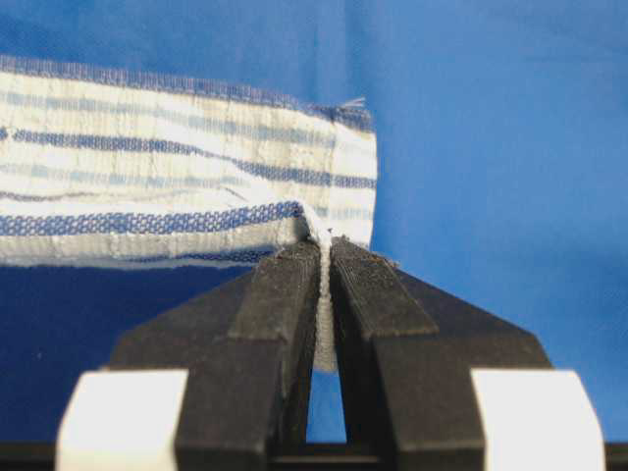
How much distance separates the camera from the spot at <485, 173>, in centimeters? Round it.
26cm
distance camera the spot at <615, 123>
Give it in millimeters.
268mm
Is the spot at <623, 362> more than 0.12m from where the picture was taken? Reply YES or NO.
YES
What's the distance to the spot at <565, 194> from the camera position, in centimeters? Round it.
26cm
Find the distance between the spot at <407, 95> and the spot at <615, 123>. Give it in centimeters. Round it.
9cm
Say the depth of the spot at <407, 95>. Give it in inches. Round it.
10in
